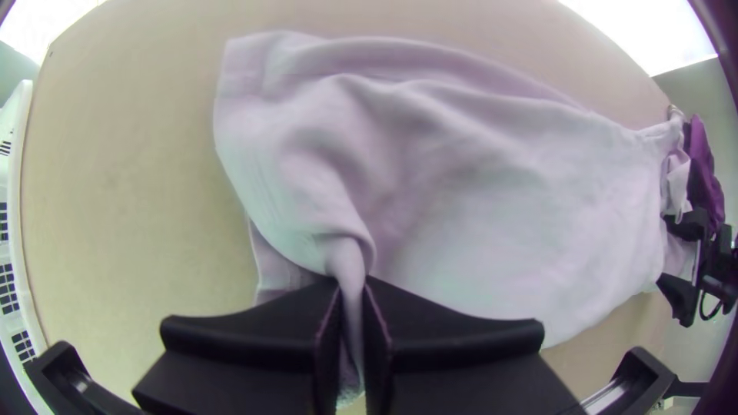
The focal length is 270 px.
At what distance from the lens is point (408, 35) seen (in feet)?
0.423

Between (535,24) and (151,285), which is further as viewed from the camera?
(535,24)

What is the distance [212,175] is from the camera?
11.8 centimetres

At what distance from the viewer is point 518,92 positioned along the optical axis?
130 millimetres

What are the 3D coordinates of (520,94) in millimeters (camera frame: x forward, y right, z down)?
(130, 108, -75)

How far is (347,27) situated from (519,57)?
12.5 cm

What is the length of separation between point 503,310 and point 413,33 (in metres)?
0.171

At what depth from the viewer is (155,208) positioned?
0.114 meters

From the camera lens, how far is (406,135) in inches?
4.65

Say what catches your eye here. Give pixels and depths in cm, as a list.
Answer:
- shirt (491,184): 12.4 cm

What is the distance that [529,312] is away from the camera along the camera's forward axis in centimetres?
12.7

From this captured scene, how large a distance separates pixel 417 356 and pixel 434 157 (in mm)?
101

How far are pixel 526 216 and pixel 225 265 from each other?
16.5 centimetres

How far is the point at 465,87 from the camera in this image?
4.84 inches

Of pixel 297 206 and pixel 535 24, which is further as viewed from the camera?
pixel 535 24

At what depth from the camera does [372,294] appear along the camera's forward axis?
76 millimetres

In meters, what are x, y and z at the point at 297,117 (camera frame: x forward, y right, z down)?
(0.108, -0.023, -0.041)

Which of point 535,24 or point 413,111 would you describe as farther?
point 535,24
